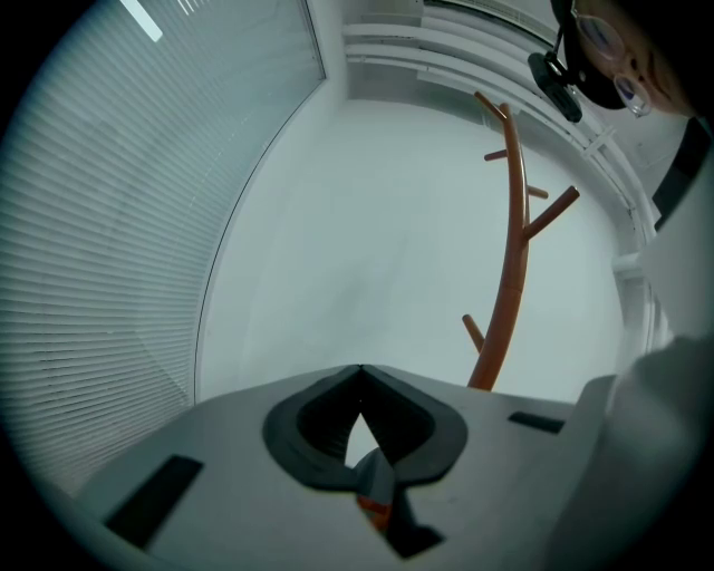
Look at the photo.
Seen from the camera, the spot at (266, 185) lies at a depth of 22.5 in.
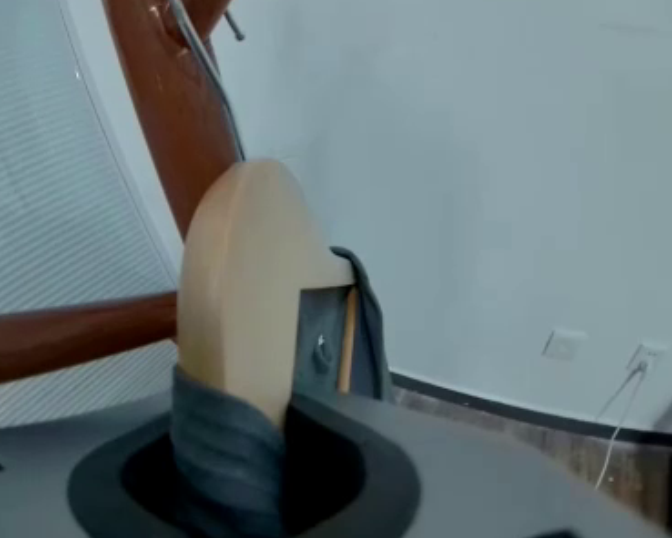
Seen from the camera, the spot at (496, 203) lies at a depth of 22.1 in.
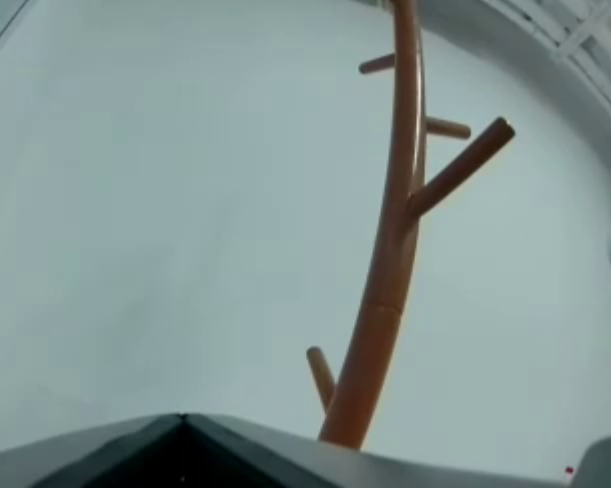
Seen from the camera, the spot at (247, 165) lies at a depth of 30.0 in.
